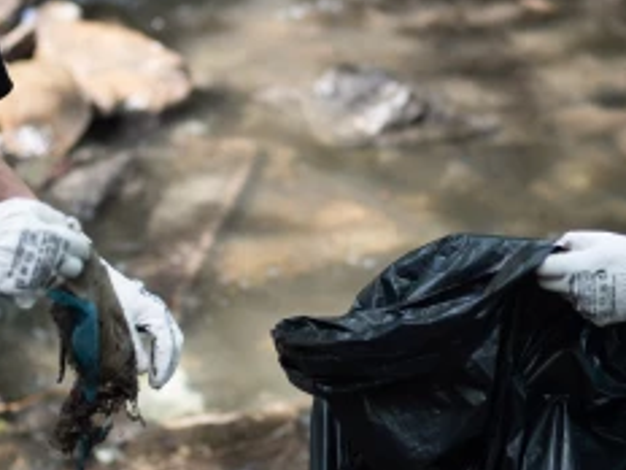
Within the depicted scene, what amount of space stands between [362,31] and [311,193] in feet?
4.45

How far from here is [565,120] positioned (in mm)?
5858

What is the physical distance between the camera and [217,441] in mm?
4164

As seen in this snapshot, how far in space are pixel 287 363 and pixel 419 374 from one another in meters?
0.17

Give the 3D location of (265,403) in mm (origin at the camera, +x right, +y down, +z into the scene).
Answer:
(-121, 435, 4373)

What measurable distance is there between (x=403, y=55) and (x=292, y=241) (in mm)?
1475

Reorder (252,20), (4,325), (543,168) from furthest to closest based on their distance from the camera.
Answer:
1. (252,20)
2. (543,168)
3. (4,325)

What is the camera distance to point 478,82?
6.12m

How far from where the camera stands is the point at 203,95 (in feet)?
19.6

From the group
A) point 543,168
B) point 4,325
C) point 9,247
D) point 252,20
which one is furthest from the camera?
point 252,20

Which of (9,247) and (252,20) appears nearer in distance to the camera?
(9,247)

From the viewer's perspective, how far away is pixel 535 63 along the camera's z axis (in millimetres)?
6285

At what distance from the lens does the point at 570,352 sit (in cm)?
217

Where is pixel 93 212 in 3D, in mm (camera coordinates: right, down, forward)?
(-666, -70, 5119)

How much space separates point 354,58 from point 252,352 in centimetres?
199

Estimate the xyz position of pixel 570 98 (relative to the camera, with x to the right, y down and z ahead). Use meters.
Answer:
(0.93, -0.49, 6.02)

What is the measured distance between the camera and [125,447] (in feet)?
13.6

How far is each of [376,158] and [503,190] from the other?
1.49ft

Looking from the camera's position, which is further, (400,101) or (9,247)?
(400,101)

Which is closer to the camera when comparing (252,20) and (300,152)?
(300,152)

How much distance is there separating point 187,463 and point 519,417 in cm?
201

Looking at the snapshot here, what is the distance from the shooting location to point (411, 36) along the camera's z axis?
648 centimetres

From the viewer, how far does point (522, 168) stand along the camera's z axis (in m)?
5.53
